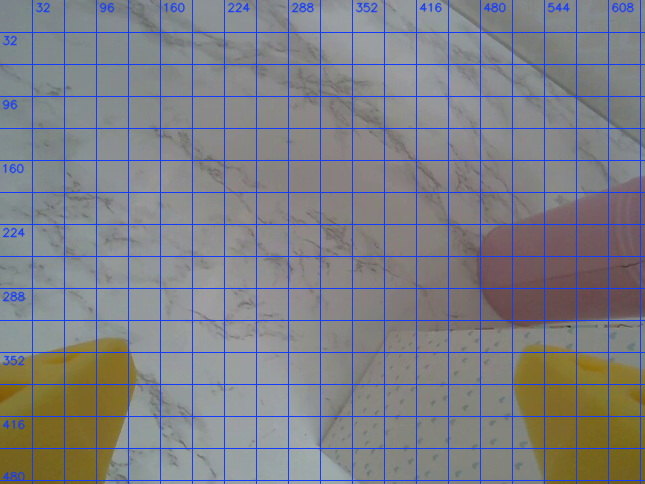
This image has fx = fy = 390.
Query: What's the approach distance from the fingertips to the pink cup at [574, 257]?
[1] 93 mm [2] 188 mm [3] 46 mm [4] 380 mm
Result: 2
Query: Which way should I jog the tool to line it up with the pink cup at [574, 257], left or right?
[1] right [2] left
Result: 1
